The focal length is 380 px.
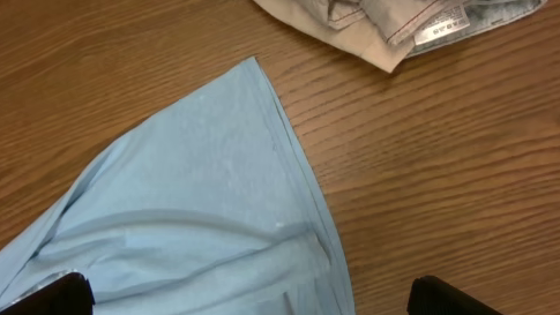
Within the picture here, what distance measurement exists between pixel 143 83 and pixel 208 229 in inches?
6.09

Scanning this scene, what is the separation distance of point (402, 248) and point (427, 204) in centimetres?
4.3

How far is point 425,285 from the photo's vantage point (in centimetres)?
9.0

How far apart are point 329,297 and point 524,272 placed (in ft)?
0.525

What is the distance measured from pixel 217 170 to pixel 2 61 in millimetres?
261

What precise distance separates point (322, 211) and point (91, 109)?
0.246 m

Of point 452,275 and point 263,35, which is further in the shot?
point 263,35

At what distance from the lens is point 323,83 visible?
344mm

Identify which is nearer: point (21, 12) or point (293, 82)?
point (293, 82)

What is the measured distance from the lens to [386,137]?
1.106 feet

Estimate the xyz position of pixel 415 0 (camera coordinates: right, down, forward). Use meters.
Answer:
(0.088, -0.103, 0.252)

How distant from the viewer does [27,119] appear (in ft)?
1.193

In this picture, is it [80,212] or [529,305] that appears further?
[80,212]

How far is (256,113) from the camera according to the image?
34.6 centimetres

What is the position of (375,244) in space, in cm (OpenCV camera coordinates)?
(8.2, 7.5, 33.2)

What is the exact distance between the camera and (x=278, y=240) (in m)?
0.338

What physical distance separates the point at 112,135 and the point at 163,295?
0.162 metres

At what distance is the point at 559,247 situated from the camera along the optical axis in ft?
1.057

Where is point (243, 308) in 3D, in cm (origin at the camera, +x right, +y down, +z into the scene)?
(-3.4, 13.6, 33.5)

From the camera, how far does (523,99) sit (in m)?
0.331

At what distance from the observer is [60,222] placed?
13.73 inches
